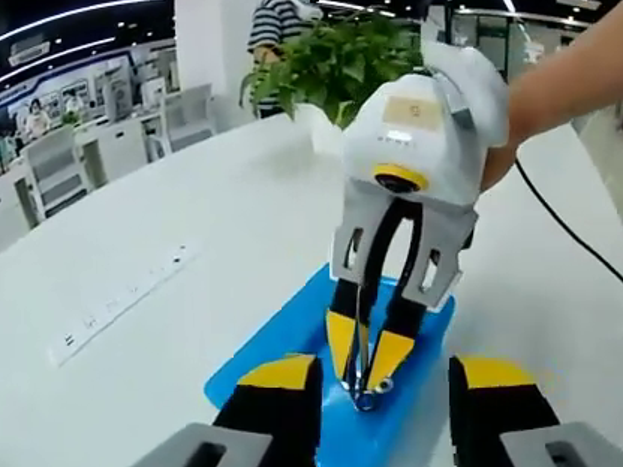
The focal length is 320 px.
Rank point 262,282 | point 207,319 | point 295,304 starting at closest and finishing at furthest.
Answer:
point 295,304 < point 207,319 < point 262,282

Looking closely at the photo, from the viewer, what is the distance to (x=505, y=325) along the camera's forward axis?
24.9 cm

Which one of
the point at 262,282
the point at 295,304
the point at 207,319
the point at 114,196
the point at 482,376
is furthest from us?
the point at 114,196

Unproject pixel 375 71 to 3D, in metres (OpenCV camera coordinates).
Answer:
(0.113, -0.320, 0.556)

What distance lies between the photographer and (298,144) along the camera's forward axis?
84.0cm

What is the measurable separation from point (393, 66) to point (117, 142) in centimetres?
229.0

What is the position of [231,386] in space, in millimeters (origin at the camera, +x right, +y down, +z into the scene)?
(-63, 109, 205)

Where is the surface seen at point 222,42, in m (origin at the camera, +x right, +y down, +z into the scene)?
(-0.967, -1.791, 2.596)

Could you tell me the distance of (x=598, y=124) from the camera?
3648 mm

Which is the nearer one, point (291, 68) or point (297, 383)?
point (297, 383)

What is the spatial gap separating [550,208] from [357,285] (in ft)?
1.360

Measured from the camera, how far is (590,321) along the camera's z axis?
0.217 m

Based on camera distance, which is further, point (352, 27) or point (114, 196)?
point (114, 196)

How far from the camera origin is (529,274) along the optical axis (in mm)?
297

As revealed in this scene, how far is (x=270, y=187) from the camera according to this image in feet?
1.974

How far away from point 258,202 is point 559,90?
47.6 centimetres

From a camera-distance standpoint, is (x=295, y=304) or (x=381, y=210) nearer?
(x=381, y=210)

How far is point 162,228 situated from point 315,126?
0.410 meters

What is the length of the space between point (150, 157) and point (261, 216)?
7.714ft

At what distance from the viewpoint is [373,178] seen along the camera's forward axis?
149 millimetres

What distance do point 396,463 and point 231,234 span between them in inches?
14.81

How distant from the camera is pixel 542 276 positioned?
0.949ft

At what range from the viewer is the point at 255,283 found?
36.5cm
